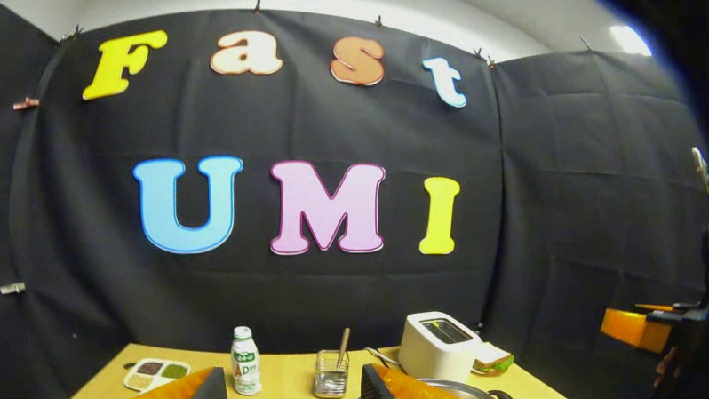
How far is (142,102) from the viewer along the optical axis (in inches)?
27.27

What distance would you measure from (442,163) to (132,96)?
111.7 centimetres

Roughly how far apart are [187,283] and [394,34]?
1.364 m

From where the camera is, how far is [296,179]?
848 mm

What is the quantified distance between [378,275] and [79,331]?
3.461 ft

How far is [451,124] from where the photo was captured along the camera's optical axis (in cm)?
106.6

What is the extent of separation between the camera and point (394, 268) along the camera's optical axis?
92.5 cm

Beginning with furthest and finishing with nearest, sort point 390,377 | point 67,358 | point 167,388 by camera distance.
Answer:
point 67,358 → point 390,377 → point 167,388

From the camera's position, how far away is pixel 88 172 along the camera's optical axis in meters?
0.600

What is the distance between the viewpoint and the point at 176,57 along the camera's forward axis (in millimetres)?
743

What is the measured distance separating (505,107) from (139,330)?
170.9 centimetres

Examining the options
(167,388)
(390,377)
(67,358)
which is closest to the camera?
(167,388)

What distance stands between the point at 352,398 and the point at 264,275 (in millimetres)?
479

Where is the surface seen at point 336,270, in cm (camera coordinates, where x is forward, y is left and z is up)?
(86.0, 5.3, -25.0)

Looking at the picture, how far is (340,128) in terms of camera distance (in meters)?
0.910

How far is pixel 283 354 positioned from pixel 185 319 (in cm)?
34.6

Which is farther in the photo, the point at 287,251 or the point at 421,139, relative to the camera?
the point at 421,139

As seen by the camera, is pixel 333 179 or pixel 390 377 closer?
pixel 390 377

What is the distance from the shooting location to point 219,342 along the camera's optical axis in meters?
0.708

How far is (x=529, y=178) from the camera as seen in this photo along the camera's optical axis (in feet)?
3.315

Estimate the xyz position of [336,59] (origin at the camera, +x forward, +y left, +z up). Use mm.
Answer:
(945, 36, 593)

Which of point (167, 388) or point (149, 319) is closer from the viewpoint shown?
point (167, 388)

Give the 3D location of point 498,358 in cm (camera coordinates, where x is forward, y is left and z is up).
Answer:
(56.8, -41.2, -43.7)
